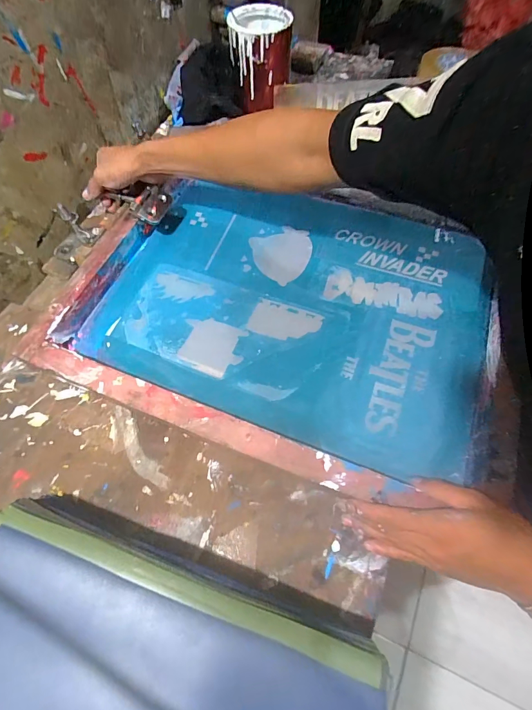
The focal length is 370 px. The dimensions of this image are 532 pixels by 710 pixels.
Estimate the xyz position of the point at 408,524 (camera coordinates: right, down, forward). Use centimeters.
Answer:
(12.3, 14.7, 31.9)

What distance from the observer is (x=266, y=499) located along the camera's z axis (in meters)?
0.385

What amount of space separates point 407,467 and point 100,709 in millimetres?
323

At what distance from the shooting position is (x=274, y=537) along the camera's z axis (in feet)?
1.206

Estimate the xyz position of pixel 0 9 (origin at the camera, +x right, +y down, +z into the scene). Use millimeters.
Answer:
(-305, -397, 423)

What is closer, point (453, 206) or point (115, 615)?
point (115, 615)

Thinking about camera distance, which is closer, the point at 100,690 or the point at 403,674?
the point at 100,690

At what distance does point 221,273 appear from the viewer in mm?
535

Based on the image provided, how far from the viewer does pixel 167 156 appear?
0.475 metres

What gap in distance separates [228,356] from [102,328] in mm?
174

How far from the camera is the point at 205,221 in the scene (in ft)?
1.927

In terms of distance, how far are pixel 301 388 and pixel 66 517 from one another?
268 millimetres

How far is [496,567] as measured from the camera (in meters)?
0.293

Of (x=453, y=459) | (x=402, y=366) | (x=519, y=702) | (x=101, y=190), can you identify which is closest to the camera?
(x=453, y=459)

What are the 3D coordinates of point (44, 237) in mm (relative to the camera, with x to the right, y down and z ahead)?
(-347, -184, 576)

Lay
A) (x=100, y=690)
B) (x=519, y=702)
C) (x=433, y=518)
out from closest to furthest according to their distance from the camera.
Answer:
(x=100, y=690)
(x=433, y=518)
(x=519, y=702)

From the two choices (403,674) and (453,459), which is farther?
(403,674)

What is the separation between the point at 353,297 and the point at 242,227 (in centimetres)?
21.0

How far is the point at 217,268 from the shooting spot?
0.539 meters

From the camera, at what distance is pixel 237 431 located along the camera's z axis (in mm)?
381

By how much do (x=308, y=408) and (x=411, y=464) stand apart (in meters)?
0.124

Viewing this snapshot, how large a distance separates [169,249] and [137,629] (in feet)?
1.545

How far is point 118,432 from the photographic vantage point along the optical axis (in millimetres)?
421
